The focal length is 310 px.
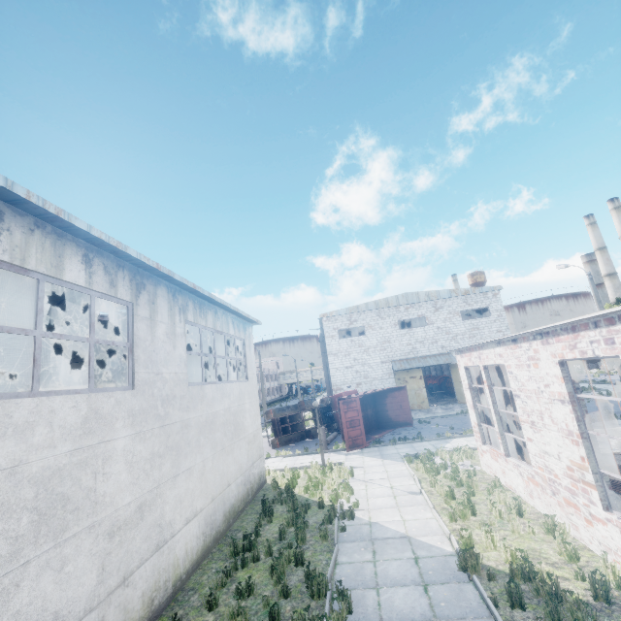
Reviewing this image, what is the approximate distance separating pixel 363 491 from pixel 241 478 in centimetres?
489

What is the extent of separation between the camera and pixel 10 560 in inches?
168

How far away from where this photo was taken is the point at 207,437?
400 inches

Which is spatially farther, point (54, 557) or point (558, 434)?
point (558, 434)

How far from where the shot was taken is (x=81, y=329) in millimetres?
15797

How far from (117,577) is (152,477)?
1.81 metres

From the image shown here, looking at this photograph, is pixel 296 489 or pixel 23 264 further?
pixel 296 489

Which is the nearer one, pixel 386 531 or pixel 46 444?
pixel 46 444

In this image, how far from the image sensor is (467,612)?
228 inches

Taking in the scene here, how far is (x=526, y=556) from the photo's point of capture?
6676mm

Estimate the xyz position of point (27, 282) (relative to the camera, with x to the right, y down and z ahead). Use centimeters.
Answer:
(-815, -80, 895)

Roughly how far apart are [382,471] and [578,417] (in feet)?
31.0

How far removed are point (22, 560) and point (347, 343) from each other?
29.9 metres

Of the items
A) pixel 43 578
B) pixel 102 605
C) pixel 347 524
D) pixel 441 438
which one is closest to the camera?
pixel 43 578

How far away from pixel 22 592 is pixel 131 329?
15.4ft

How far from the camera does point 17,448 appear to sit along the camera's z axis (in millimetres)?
4574

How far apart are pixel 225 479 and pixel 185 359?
15.6 feet

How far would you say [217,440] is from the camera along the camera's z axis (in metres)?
10.9

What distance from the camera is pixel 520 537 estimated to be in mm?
7926

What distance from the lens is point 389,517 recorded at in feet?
32.6

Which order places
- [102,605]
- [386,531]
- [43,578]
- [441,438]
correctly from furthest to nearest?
1. [441,438]
2. [386,531]
3. [102,605]
4. [43,578]

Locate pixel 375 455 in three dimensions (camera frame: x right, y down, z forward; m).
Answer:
(3.67, 8.14, 17.42)

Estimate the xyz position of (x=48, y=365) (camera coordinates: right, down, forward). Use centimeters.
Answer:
(-1499, 313, 1773)
